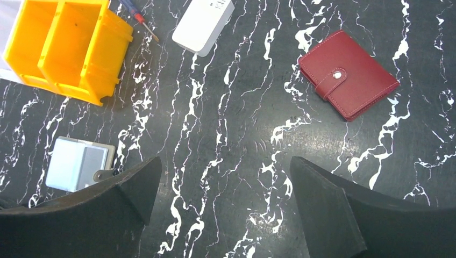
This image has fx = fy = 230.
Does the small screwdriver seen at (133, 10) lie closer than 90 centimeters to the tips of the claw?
yep
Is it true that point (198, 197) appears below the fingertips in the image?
yep
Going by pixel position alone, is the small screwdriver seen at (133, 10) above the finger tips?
yep
